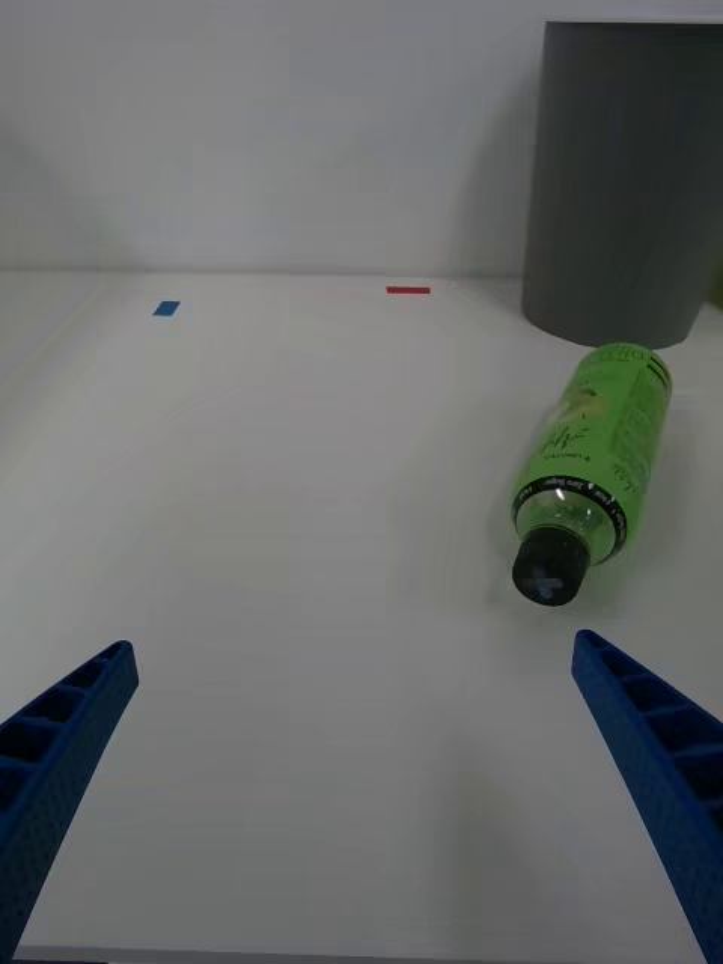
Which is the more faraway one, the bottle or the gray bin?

gray bin

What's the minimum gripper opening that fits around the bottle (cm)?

5.8

